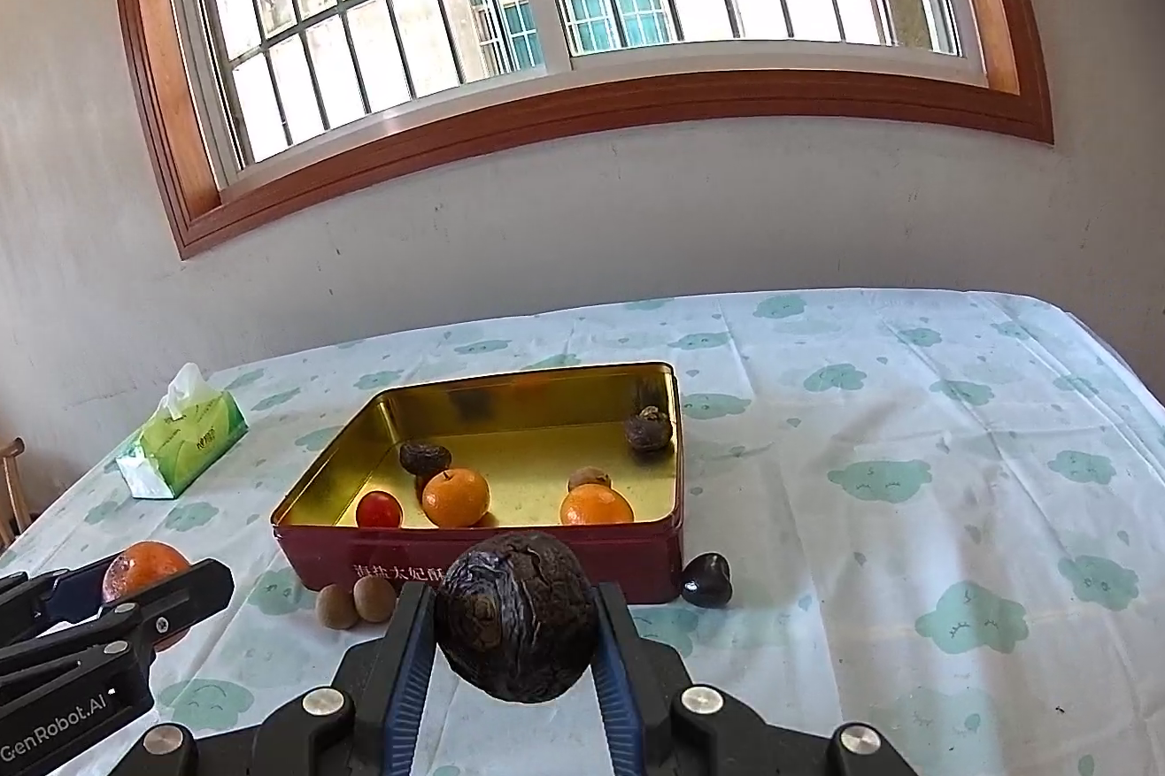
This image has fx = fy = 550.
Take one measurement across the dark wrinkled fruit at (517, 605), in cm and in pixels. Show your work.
True size ≈ 3.6 cm
Edge pixels: (517, 532), (517, 703)
Size in the image = 703 - 532 = 171 px
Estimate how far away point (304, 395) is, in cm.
63.4
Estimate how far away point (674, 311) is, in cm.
58.9
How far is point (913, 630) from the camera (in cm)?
19.4
